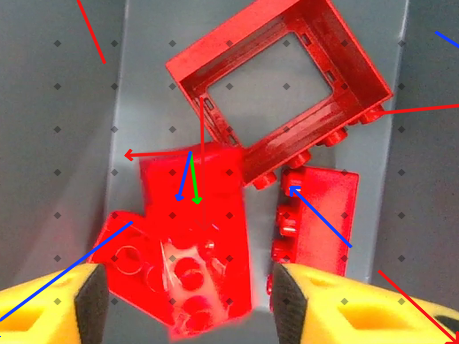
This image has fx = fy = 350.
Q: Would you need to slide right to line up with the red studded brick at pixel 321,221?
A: yes
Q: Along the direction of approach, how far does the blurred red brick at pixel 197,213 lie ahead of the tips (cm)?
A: 3.1
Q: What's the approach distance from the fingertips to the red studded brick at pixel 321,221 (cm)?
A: 3.7
